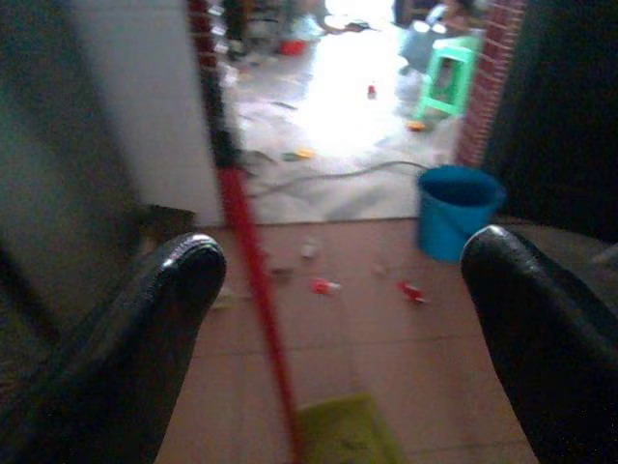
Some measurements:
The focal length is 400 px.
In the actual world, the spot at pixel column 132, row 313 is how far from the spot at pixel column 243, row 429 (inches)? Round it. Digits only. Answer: 37
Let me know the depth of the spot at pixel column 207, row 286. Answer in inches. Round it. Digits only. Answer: 4
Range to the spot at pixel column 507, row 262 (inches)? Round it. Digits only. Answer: 3
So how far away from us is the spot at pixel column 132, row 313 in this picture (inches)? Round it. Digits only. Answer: 3
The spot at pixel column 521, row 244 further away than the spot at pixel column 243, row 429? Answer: no
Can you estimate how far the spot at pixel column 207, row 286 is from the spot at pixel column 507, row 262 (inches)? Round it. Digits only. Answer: 3
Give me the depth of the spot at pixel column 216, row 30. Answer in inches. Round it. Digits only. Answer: 44
